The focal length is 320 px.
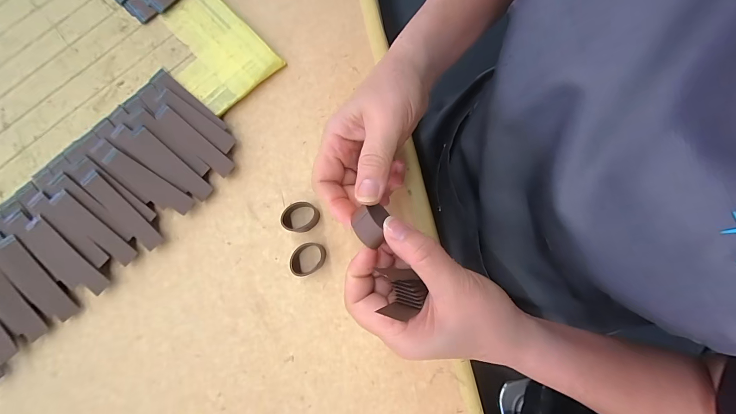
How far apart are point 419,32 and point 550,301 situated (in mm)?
324

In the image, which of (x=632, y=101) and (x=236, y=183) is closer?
(x=632, y=101)

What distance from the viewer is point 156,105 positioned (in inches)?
12.16

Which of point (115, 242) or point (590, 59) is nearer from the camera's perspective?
point (590, 59)

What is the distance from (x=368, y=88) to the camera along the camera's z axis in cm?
23.5

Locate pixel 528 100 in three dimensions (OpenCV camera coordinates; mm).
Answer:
(117, -77, 233)

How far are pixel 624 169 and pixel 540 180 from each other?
0.207ft

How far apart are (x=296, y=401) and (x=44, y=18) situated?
45.2 centimetres

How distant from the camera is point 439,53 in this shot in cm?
26.6

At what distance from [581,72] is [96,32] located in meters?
0.438

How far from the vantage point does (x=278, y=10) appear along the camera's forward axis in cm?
34.2

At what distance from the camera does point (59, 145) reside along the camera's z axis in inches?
12.07

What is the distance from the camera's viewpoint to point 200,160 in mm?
302

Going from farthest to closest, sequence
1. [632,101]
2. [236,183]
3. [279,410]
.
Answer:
[236,183] → [279,410] → [632,101]

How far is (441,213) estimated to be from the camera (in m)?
0.415

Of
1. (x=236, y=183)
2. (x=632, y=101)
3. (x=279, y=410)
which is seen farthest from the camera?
(x=236, y=183)

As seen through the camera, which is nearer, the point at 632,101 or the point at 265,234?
the point at 632,101

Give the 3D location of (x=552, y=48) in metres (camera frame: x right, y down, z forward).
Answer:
(0.123, -0.106, 0.214)

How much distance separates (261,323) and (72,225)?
0.625ft

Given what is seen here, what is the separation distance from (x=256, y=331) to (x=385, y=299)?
14.3 centimetres

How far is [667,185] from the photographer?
17.8 centimetres

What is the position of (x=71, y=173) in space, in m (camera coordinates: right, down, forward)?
(-0.273, -0.030, 0.295)

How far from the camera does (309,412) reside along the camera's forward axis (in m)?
0.275
